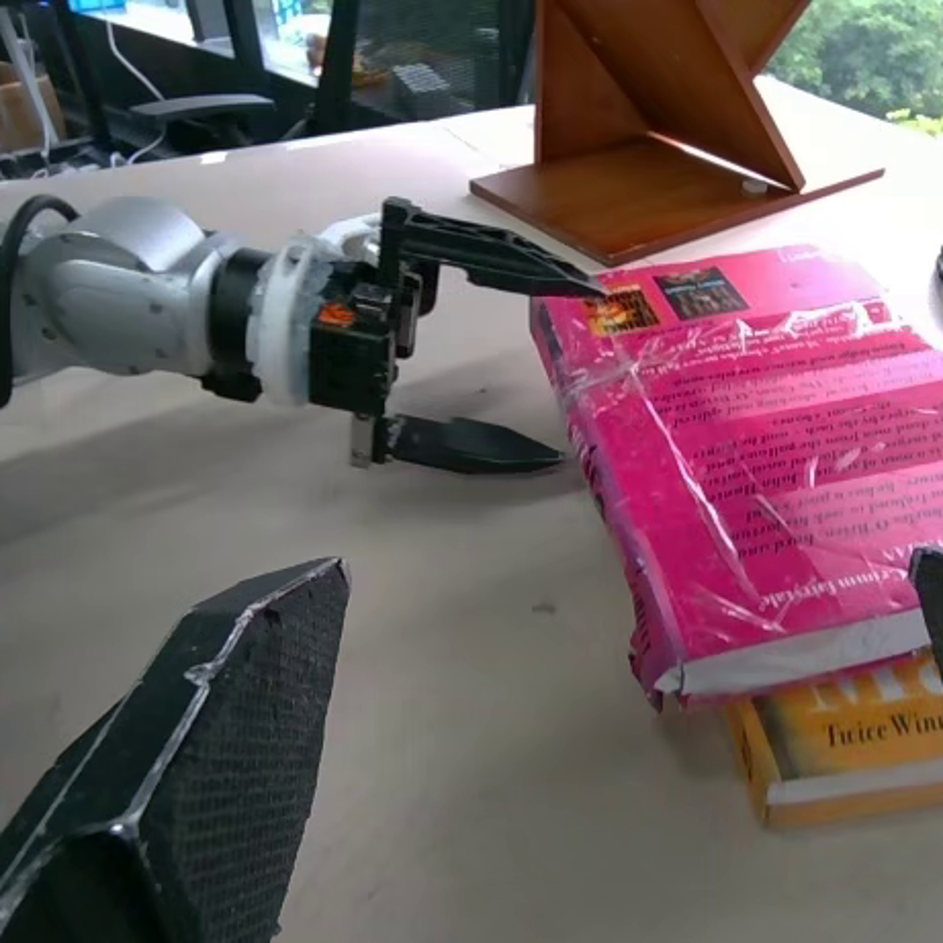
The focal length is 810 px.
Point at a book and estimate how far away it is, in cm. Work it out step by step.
Pixel: (854, 745)
Opposite edges: (828, 679), (865, 816)
Size in pixels = √((865 − 828)² + (816 − 679)²) = 142 px
True size ≈ 3.9 cm
Depth = focal length × true size ÷ size in pixels = 810 × 3.9 ÷ 142 = 22.2 cm
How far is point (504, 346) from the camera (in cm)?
42.6
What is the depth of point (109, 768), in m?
0.06
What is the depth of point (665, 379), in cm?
32.0
